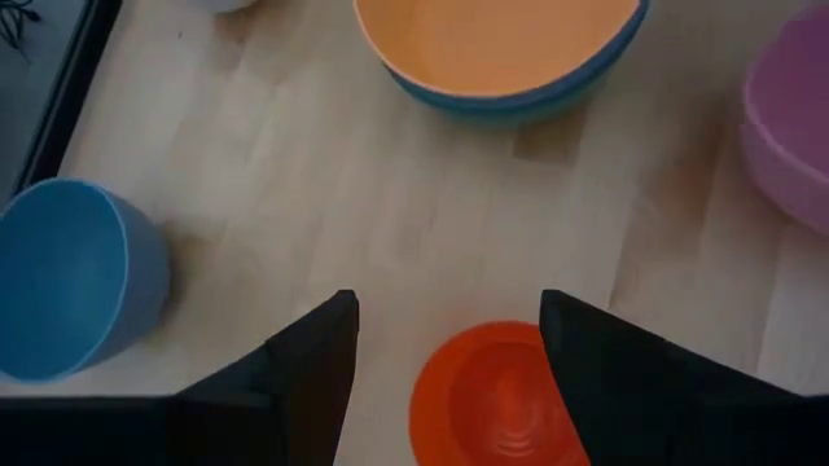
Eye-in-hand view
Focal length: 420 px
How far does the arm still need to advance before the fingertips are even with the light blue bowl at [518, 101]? 14.1 cm.
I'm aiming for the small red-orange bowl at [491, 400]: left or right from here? Right.
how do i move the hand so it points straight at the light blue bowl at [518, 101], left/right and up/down 4.4 cm to the right, 4.7 cm up.
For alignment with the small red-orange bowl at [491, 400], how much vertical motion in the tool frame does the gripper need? 14.3 cm down.
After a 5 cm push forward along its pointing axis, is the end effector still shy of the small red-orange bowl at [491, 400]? Yes.
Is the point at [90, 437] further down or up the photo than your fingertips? Down.
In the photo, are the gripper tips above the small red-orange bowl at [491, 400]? Yes.
